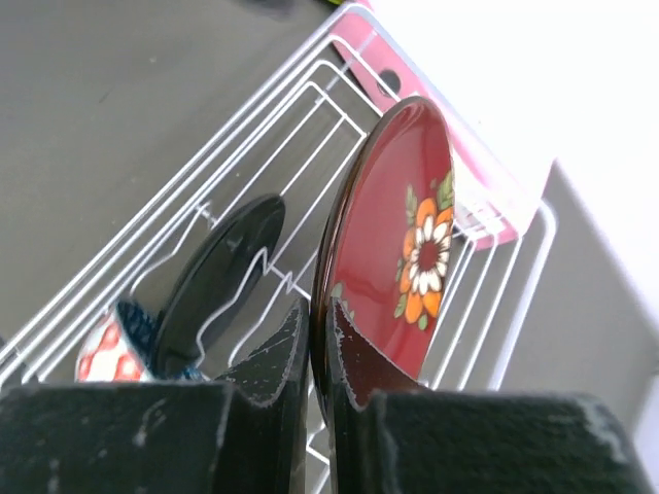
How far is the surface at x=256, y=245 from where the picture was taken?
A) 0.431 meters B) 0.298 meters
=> B)
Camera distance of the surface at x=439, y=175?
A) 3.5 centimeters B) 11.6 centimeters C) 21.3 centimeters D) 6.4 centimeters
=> C)
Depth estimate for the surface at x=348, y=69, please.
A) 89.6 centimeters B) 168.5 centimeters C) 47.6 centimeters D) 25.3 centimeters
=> C)
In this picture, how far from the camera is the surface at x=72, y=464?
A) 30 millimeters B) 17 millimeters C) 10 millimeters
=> A)
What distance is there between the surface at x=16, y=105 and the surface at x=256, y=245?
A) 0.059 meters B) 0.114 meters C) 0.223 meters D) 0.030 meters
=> C)
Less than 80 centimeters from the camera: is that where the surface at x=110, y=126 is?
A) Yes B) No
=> A)
